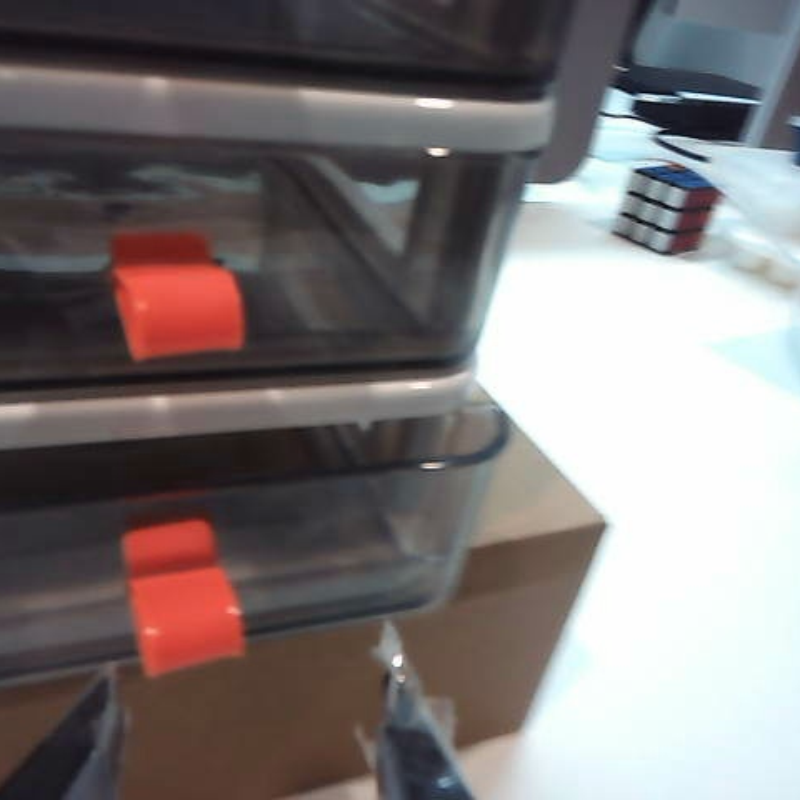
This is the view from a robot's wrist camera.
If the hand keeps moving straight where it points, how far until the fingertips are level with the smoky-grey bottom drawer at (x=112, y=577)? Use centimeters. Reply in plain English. Along the tool axis, the smoky-grey bottom drawer at (x=112, y=577) sits beyond the tool tip by 4.6 centimeters.
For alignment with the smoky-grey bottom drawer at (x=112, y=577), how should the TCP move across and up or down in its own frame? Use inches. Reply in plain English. In gripper coordinates, pointing the fingers straight at the smoky-grey bottom drawer at (x=112, y=577) calls for a shift of 1.3 inches to the left and 0.8 inches down.
